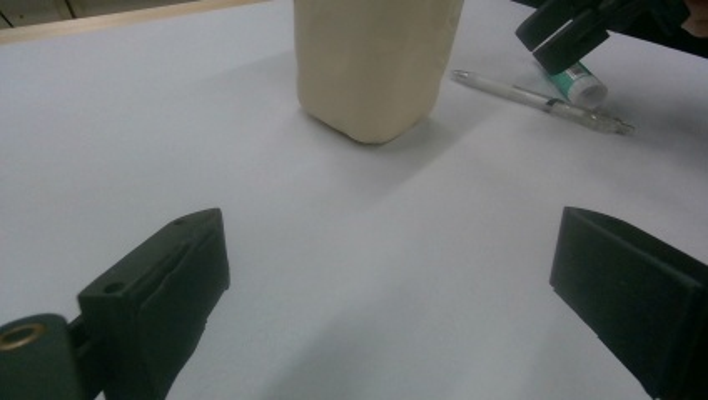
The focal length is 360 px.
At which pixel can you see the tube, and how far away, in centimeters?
(578, 80), 29.8 centimeters

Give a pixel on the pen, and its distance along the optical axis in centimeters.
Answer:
(541, 102), 29.4 centimeters

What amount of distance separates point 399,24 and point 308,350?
0.517 feet

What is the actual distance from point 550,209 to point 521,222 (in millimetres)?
25

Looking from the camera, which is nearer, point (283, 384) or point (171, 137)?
point (283, 384)

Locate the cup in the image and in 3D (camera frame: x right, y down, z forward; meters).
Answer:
(376,57), at (0.012, -0.076, 0.191)

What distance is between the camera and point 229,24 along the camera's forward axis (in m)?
0.366

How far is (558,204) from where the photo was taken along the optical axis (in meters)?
0.218

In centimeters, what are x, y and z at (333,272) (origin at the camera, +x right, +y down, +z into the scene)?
(-1.0, 3.4, 17.1)

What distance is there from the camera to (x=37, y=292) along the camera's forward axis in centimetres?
15.0

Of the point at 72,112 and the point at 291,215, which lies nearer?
the point at 291,215

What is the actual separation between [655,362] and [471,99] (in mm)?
266

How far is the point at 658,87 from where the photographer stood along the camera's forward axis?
352 millimetres

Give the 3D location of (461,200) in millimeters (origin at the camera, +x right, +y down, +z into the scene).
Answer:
(63, 0, 213)

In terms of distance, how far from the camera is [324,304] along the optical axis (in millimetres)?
159

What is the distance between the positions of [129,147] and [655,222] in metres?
0.320

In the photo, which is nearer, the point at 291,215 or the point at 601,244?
the point at 601,244

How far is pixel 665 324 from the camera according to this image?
64 millimetres

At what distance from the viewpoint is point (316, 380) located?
5.37 inches

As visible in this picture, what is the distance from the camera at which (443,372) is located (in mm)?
142
